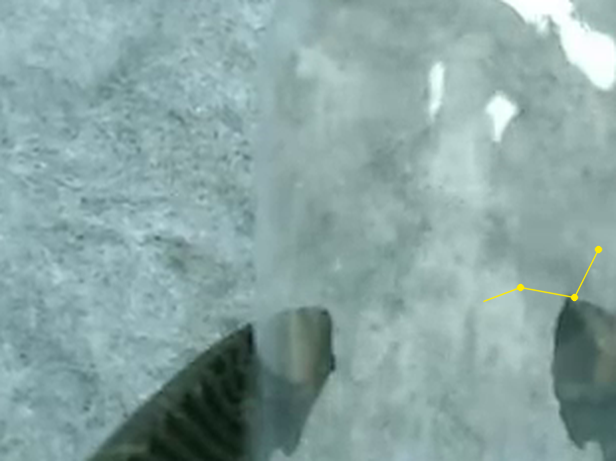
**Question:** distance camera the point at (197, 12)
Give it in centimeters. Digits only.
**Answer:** 20.1

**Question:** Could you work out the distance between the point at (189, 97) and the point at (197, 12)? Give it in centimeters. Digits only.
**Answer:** 2.1

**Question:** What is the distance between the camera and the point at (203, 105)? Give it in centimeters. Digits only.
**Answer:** 19.4

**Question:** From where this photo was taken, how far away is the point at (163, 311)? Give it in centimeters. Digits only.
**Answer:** 18.1

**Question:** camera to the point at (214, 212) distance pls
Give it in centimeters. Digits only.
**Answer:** 18.7

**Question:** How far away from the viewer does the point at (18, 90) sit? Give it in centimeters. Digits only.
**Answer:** 19.5

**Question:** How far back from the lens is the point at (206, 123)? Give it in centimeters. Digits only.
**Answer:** 19.3

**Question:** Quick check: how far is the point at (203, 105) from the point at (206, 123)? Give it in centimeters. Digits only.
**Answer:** 0.4

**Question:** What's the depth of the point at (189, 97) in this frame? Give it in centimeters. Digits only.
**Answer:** 19.5

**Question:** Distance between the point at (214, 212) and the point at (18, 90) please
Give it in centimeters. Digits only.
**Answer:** 4.8

